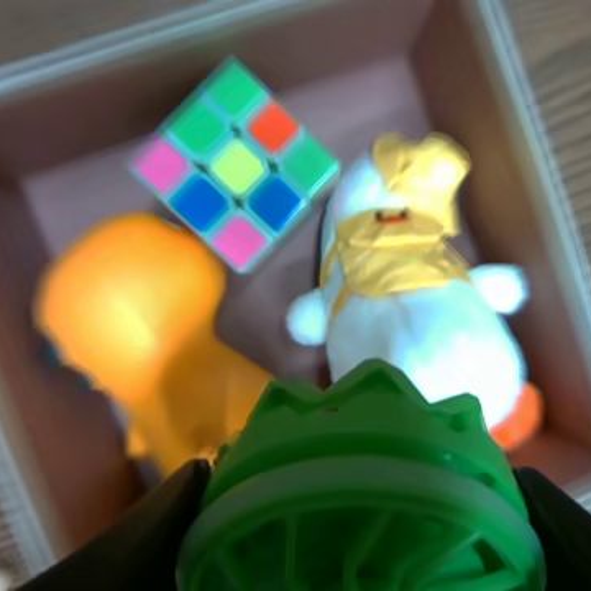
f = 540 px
Suppose the colourful cube at (235, 166) got nudged directly away from the white plush duck. Would it move to the left or right in the image?
A. right
B. left
B.
Which side should I shove the white plush duck from, left or right, so it slides out of the frame across the more distant side edge?
A. right
B. left
A.
From which side of the photo should a sideways-moving cover start so that the green round toy stays visible longer than the colourful cube at (235, 166), left or right?
A. right
B. left
B.
